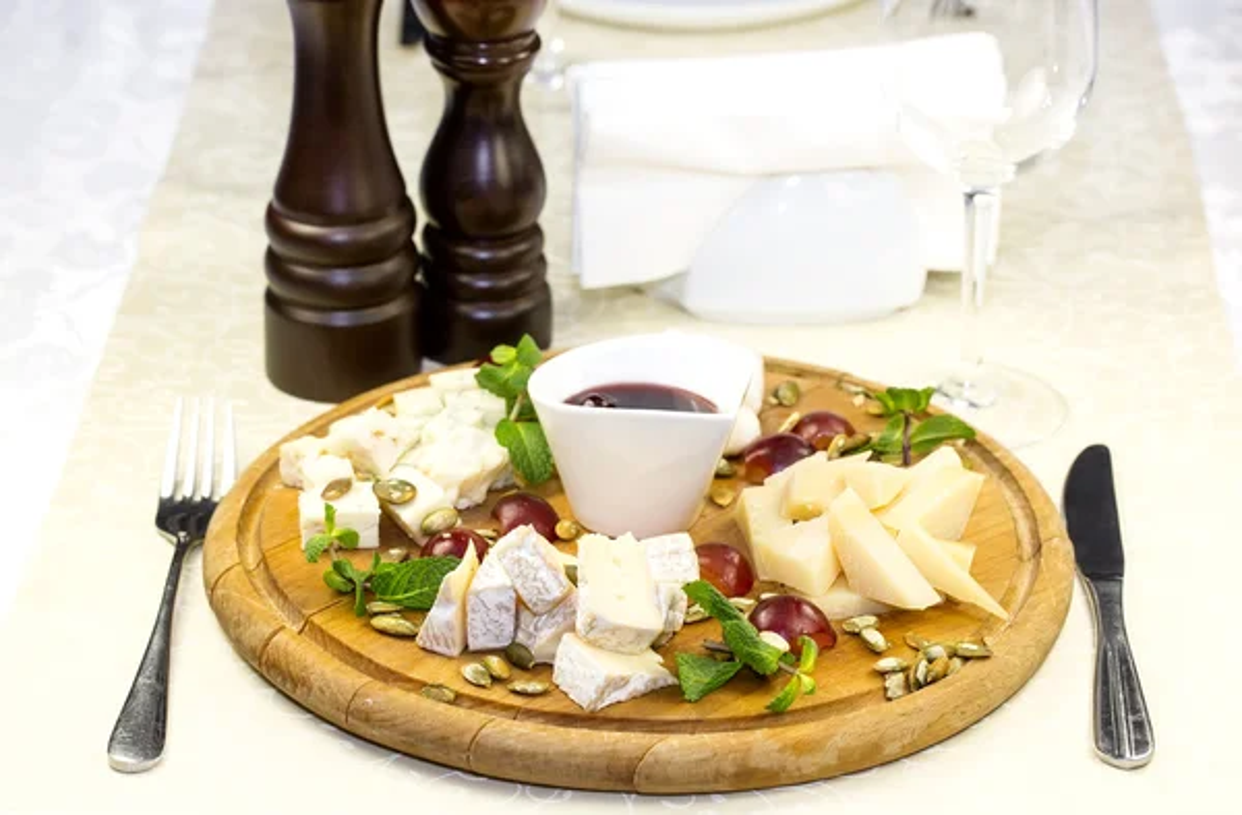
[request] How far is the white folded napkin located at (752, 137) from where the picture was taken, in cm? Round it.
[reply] 104
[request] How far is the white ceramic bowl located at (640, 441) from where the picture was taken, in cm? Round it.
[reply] 86
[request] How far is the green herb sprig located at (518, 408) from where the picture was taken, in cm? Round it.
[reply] 93
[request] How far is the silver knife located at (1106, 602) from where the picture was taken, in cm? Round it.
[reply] 86
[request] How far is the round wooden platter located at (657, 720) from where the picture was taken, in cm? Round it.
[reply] 79
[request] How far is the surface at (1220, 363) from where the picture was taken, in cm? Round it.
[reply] 105
